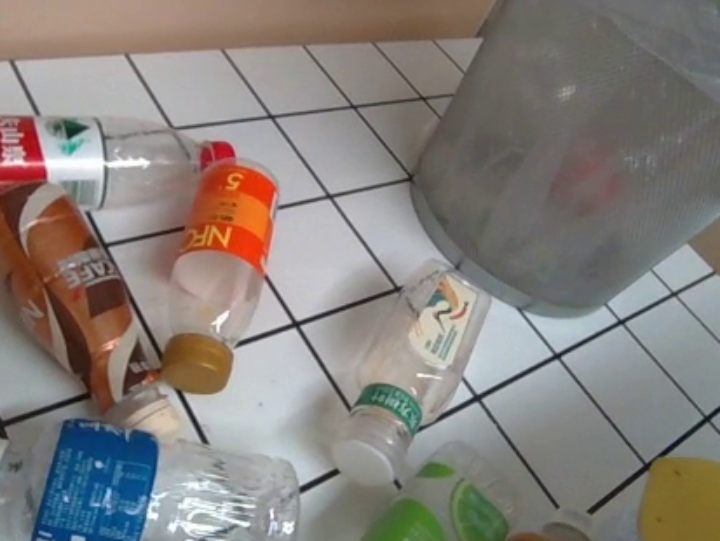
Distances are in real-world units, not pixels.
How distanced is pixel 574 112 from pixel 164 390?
321 mm

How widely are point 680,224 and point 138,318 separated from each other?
1.260ft

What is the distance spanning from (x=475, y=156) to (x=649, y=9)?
0.570 feet

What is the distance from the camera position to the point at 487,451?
48.3cm

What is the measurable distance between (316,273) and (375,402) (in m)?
0.138

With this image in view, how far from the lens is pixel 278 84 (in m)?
0.649

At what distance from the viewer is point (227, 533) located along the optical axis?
0.318m

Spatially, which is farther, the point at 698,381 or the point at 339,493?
the point at 698,381

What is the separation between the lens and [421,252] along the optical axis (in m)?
0.583

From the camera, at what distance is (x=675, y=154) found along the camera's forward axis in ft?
1.501

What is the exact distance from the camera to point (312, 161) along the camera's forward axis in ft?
1.963

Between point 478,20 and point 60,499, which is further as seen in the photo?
point 478,20

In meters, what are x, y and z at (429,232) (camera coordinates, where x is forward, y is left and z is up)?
(0.598, -0.058, 0.032)

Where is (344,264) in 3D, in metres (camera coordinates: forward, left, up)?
(0.536, 0.013, 0.005)

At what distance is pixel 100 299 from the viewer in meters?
0.366

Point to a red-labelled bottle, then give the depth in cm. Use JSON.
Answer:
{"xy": [20, 149], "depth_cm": 39.3}

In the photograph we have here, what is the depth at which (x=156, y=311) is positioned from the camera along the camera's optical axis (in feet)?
1.436

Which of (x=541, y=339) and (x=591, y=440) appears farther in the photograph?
(x=541, y=339)
